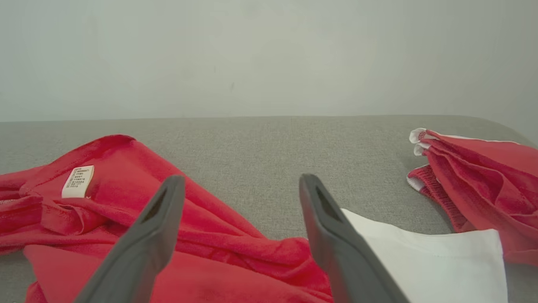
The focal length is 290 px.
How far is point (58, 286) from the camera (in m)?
0.167
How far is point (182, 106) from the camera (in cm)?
61.4
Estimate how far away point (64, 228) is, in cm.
22.4
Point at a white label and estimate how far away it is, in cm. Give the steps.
Location: (77, 183)
Opposite edges: (71, 197), (83, 166)
Size in pixels = √((83 − 71)² + (197 − 166)²) = 33 px
True size ≈ 2.9 cm
Depth = focal length × true size ÷ size in pixels = 290 × 2.9 ÷ 33 = 25.5 cm
